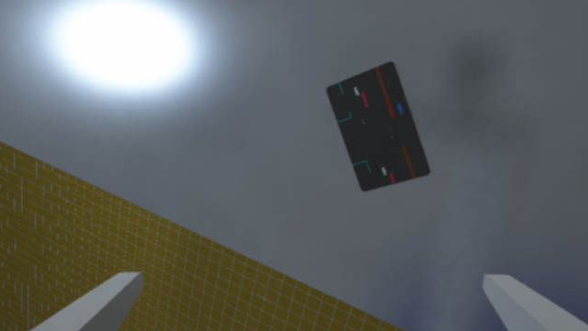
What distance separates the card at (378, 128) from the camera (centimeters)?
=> Looks like 29.1 centimeters.
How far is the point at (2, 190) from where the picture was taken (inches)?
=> 81.7 inches.
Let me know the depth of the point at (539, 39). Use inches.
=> It's roughly 9.5 inches from the lens.
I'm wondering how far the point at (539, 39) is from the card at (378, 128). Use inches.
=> Close to 4.4 inches.
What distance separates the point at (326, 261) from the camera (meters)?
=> Close to 0.334 meters.
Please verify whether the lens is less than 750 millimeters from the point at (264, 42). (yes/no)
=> Yes
